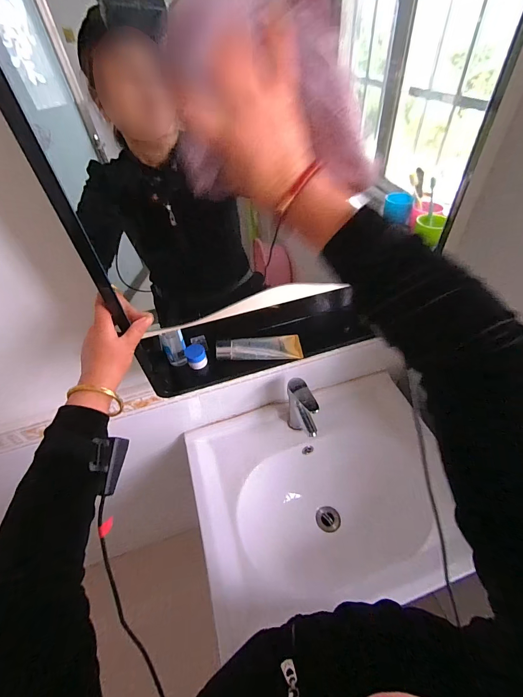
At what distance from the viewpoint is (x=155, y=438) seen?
846 mm

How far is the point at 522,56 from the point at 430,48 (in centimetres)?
58.9

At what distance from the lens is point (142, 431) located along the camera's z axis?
826 millimetres

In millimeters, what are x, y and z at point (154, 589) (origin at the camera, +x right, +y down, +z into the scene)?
(-258, 582, 767)

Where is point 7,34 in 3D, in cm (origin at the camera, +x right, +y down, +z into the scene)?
(-108.4, -134.2, 135.5)

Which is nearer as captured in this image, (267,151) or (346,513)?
(267,151)

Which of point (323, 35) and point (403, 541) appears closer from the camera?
point (323, 35)

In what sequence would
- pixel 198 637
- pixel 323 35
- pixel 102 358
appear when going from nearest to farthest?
pixel 323 35 < pixel 102 358 < pixel 198 637

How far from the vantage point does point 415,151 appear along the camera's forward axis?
1045 millimetres

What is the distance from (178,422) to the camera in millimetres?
878

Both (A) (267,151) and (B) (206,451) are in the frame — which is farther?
(B) (206,451)

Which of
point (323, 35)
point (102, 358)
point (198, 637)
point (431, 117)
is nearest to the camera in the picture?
point (323, 35)

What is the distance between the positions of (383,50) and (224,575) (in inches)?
64.29

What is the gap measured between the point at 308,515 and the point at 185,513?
0.329 meters

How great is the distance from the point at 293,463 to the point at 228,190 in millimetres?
738

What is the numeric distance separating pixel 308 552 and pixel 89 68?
1.173 metres

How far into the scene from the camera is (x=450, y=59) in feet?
2.878

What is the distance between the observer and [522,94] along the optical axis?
0.503m

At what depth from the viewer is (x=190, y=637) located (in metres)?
0.750

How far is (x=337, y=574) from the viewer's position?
0.804 metres

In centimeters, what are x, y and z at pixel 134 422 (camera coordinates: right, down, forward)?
(-32.3, 18.8, 80.6)

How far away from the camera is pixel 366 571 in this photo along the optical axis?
2.596 feet

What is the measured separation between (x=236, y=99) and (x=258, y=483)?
77.7 centimetres
